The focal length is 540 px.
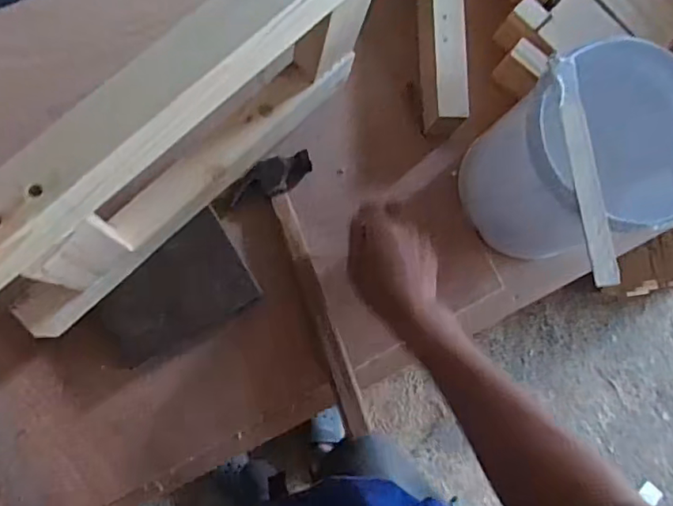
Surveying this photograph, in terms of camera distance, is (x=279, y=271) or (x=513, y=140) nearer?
(x=513, y=140)

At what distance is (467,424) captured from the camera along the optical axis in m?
0.447

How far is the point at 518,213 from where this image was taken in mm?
580

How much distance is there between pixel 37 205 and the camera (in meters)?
0.317

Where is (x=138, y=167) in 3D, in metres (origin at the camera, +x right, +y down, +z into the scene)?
(-0.136, -0.058, 0.365)

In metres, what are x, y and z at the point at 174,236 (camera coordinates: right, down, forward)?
(-0.179, -0.018, 0.588)

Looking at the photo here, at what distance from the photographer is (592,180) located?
19.28 inches

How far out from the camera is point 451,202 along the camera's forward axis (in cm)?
67.1

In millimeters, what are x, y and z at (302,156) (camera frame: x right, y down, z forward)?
(-40, -109, 621)

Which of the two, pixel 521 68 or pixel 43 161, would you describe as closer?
pixel 43 161

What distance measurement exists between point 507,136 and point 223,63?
1.000ft

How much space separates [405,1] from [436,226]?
0.297 m

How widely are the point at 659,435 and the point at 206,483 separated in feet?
4.005

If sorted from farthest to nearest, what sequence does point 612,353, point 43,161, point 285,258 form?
point 612,353, point 285,258, point 43,161

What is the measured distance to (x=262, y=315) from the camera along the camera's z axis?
615 millimetres

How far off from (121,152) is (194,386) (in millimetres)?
348

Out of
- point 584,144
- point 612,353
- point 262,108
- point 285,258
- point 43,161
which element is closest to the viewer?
point 43,161

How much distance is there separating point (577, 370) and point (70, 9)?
1.434m

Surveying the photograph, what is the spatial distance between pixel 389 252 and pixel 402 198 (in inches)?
4.96

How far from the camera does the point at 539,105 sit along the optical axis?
50.3 centimetres

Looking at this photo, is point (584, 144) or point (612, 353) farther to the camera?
point (612, 353)

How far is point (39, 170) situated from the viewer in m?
0.315

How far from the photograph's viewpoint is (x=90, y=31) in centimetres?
70.3
